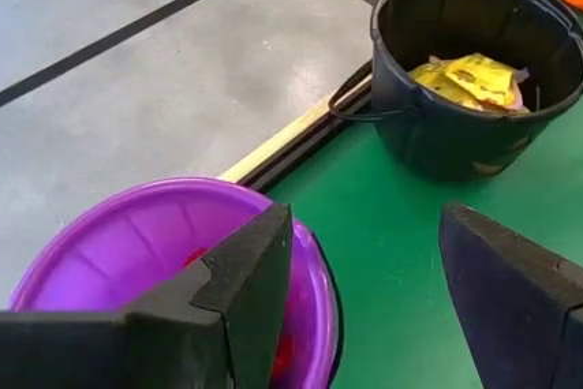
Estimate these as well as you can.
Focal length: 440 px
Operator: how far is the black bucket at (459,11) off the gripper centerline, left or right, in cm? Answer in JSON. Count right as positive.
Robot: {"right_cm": 11}
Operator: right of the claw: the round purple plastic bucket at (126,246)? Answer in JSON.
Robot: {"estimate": false}
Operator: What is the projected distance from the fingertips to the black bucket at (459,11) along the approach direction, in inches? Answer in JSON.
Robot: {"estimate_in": 14}
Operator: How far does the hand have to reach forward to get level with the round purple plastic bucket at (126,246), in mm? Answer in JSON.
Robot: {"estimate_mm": 141}
